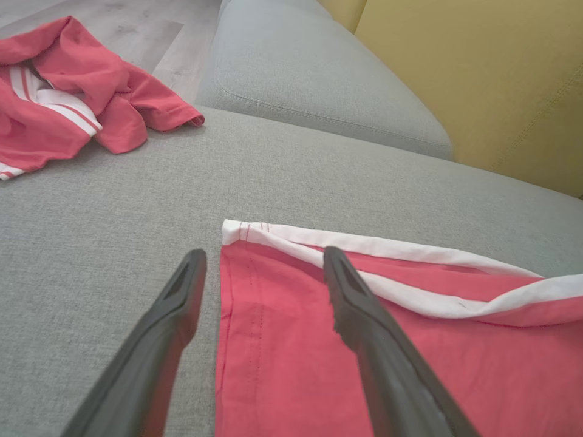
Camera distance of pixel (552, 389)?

18.8 cm

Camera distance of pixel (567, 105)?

56.9 cm

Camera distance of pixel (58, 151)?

22.3 cm

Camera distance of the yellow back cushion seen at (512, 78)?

63.5 cm

